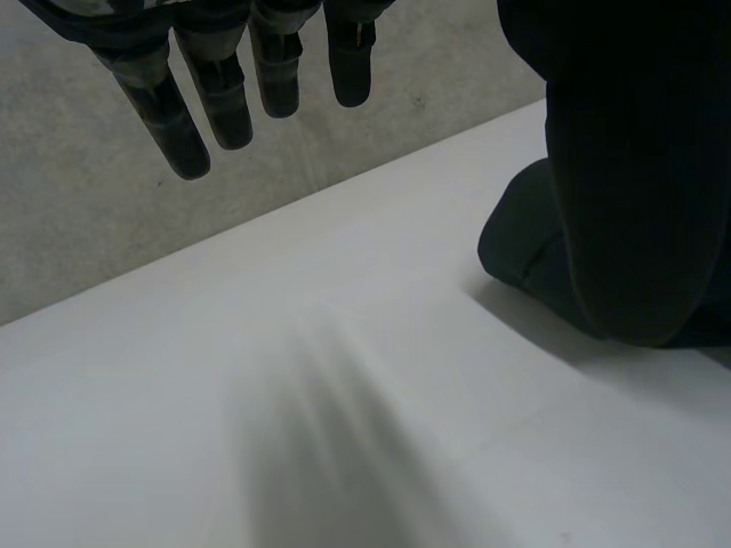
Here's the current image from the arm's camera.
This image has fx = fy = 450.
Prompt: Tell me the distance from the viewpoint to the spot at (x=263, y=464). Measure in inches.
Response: 11 inches

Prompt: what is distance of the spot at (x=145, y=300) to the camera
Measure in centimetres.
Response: 54 centimetres

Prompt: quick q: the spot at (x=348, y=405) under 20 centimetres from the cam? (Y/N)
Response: N

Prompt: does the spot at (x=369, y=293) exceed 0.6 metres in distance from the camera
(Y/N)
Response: N

